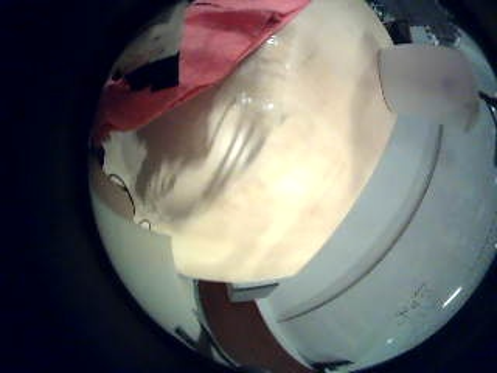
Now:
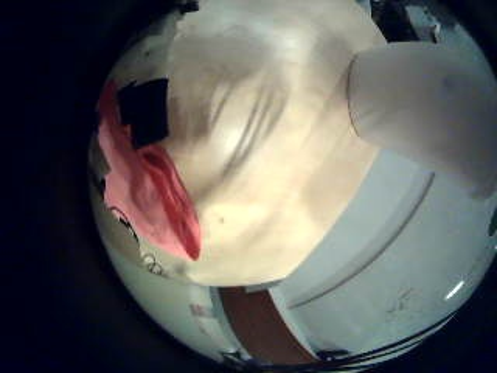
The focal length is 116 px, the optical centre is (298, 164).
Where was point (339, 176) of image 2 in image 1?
[373, 128]
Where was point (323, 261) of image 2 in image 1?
[323, 268]
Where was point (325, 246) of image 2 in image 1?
[326, 250]
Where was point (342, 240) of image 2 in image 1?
[345, 241]
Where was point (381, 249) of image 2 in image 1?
[388, 247]
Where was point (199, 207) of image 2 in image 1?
[269, 88]
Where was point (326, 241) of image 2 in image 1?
[328, 245]
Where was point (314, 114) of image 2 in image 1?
[363, 67]
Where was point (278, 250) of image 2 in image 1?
[311, 212]
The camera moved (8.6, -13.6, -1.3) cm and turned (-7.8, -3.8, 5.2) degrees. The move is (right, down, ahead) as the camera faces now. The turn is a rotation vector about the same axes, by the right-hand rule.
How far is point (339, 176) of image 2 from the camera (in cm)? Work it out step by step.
In image 1: (373, 128)
Lens distortion: too large to triangulate
Depth by eye ≈ 19.7 cm
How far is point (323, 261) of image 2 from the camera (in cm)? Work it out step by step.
In image 1: (323, 268)
Lens distortion: too large to triangulate
Depth by eye ≈ 71.1 cm
